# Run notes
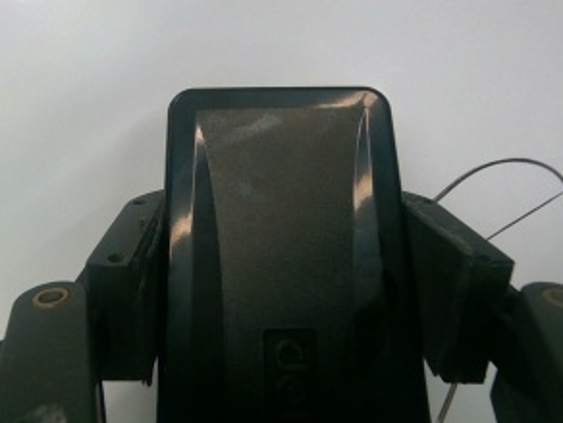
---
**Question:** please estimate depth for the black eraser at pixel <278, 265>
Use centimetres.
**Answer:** 8.1 centimeters

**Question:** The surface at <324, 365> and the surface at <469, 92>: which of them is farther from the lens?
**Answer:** the surface at <469, 92>

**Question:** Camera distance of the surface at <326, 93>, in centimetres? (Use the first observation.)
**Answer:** 9.2 centimeters

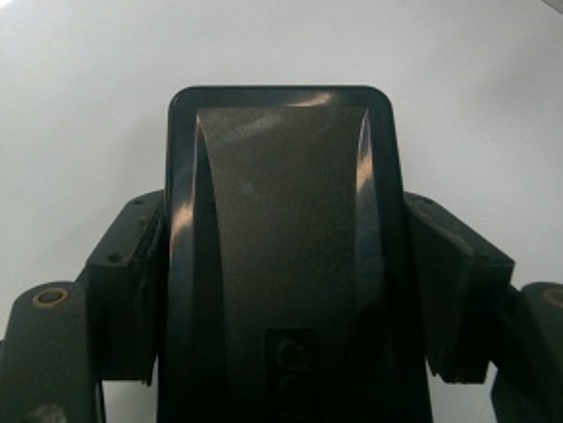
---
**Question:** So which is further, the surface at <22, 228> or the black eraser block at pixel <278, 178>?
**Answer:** the surface at <22, 228>

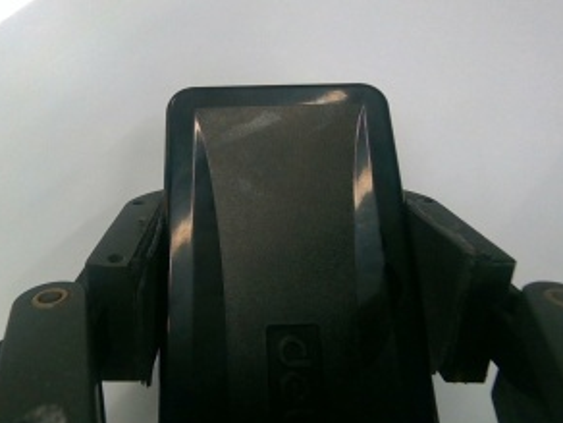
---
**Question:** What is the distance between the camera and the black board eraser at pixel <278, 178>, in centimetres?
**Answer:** 8.5 centimeters

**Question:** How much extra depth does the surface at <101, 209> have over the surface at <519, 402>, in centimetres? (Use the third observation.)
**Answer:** 5.5 centimeters

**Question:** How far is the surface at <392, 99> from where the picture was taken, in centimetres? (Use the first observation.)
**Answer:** 13.9 centimeters

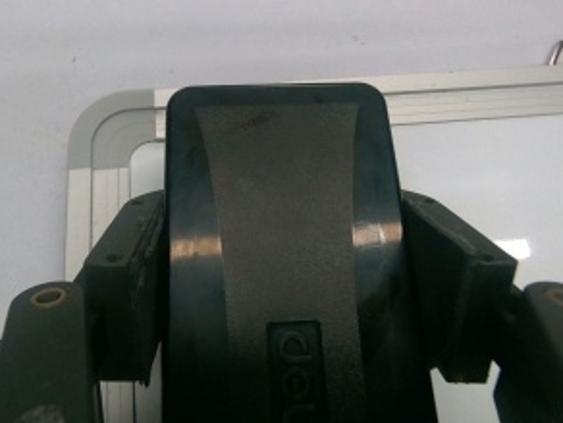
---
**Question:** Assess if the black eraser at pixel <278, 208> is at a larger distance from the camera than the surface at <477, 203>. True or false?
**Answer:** false

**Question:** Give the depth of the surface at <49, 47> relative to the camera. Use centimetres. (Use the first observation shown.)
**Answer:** 13.3 centimeters

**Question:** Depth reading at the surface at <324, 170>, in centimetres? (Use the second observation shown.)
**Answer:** 8.4 centimeters

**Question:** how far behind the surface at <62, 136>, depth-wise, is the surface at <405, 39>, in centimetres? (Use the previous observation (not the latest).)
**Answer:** 2.5 centimeters

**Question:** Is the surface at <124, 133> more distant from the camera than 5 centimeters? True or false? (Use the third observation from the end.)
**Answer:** true

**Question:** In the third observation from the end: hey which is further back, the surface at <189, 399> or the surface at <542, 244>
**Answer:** the surface at <542, 244>

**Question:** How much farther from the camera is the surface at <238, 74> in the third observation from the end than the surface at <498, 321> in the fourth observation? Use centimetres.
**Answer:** 6.5 centimeters

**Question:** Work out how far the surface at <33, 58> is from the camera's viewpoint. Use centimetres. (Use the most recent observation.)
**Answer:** 13.8 centimeters

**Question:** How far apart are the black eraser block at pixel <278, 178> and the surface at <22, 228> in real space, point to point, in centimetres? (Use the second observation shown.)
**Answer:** 8.3 centimeters

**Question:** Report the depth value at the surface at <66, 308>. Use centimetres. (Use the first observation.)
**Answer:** 6.1 centimeters

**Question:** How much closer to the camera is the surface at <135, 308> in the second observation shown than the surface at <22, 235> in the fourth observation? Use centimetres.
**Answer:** 4.9 centimeters

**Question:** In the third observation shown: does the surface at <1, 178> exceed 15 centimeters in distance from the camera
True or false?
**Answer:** false

